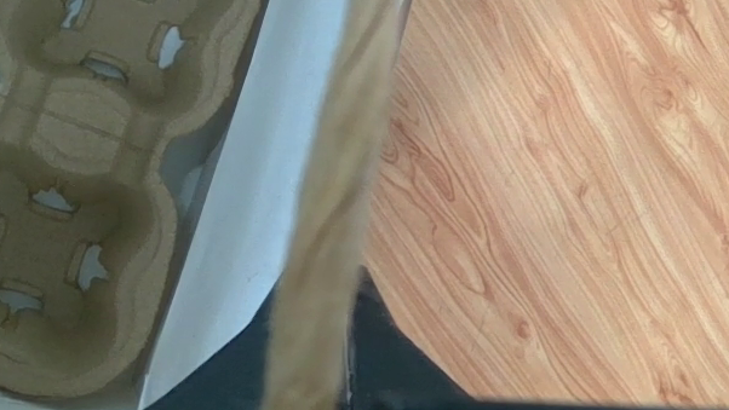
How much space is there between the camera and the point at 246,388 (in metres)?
0.086

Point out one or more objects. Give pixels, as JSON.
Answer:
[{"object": "moulded pulp carrier", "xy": [49, 195]}]

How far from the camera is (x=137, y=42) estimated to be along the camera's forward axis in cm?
32.6

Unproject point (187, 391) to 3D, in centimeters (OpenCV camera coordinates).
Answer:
(-2.0, 2.1, 8.6)

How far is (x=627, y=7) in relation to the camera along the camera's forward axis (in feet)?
1.472

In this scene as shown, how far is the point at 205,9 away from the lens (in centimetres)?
33.1

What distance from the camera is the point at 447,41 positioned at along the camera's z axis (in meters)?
0.415

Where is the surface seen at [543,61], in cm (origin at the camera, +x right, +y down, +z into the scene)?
(9.7, -7.9, 43.2)

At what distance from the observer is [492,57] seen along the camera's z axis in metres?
0.423

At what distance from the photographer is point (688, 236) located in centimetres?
46.0

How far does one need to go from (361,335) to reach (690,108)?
41.0 cm

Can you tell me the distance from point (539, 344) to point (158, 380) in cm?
20.7

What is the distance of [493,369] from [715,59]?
0.738ft

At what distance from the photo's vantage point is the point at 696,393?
460 mm
